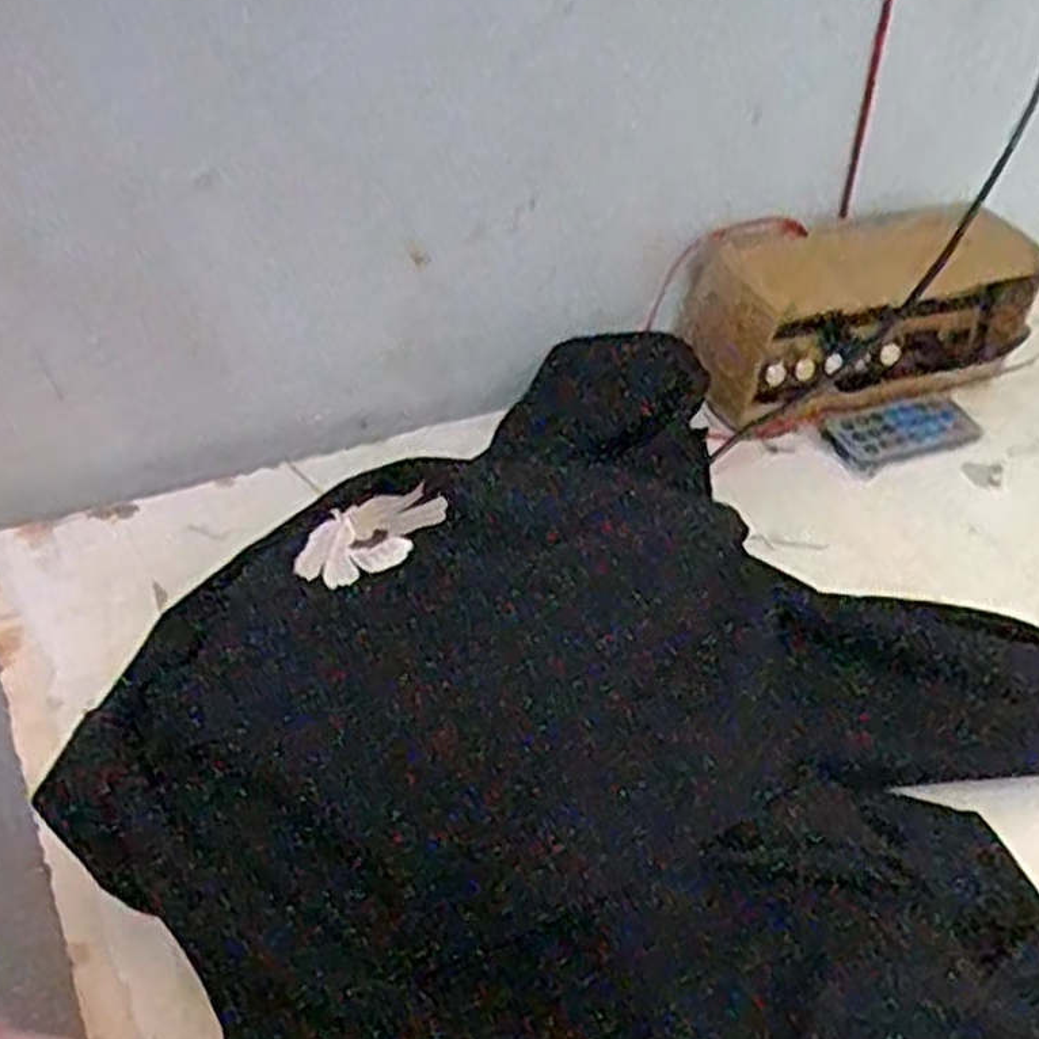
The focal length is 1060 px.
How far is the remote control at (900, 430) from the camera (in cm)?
57.6
